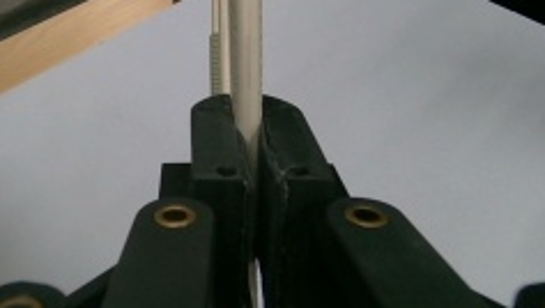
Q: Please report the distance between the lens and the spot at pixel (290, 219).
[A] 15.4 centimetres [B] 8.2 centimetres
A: B
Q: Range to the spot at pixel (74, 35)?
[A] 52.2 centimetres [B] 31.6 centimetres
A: A
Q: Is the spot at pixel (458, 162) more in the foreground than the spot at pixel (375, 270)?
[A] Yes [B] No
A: B
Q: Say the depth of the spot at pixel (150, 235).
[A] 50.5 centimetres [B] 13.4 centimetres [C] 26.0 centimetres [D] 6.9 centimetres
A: D
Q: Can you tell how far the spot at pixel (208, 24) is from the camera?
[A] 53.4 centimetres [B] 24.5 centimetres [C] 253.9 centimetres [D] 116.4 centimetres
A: A
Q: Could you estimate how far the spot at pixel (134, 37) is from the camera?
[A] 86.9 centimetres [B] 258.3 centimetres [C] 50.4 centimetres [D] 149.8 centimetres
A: C
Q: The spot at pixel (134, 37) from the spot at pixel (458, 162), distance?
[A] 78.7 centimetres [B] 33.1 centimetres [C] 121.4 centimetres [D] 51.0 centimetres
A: B
